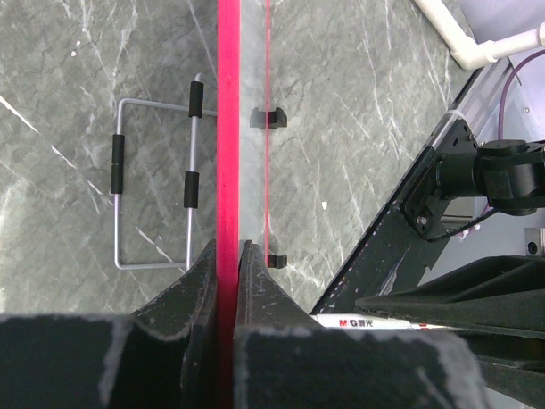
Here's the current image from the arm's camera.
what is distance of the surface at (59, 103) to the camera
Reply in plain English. The distance from the camera to the surface at (59, 103) is 312 millimeters.
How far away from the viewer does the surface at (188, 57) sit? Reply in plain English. The surface at (188, 57) is at a depth of 376 millimeters.
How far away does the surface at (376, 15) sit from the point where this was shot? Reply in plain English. Looking through the camera, the surface at (376, 15) is about 522 millimeters away.
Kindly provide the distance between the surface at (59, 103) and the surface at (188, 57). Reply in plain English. The straight-line distance between the surface at (59, 103) and the surface at (188, 57) is 130 millimeters.
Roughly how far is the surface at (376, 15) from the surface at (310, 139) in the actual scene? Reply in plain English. The direct distance between the surface at (376, 15) and the surface at (310, 139) works out to 211 millimeters.
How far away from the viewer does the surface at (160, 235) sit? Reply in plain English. Measured from the camera, the surface at (160, 235) is 358 millimeters away.
